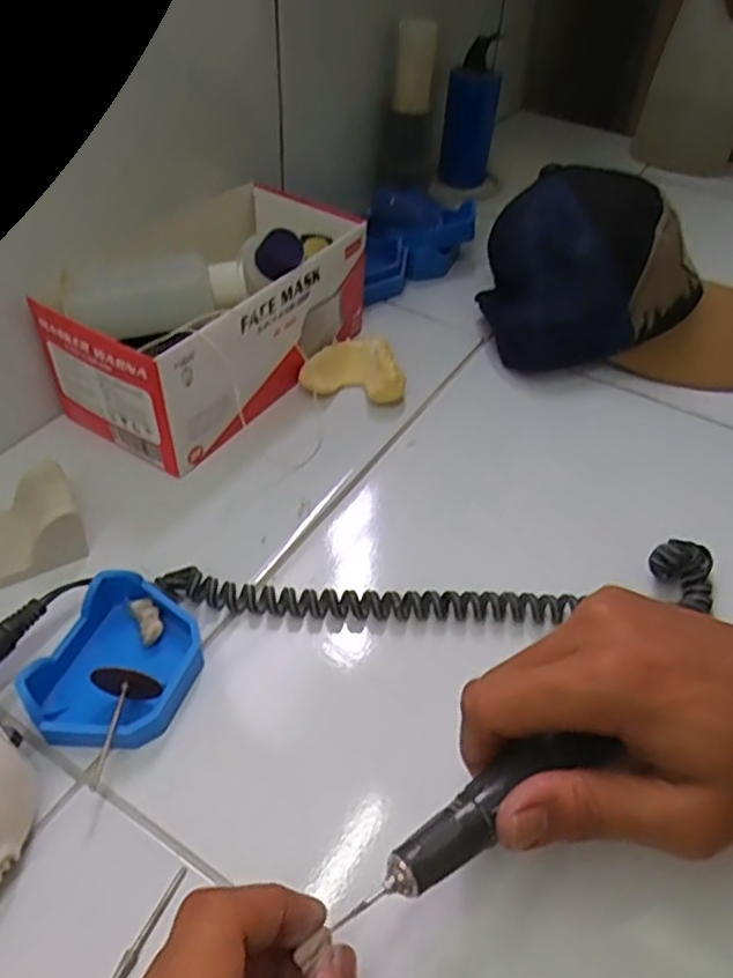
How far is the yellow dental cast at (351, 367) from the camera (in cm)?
47.9
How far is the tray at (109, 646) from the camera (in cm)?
32.0
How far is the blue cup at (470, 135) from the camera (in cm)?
69.5
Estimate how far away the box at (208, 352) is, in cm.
46.3
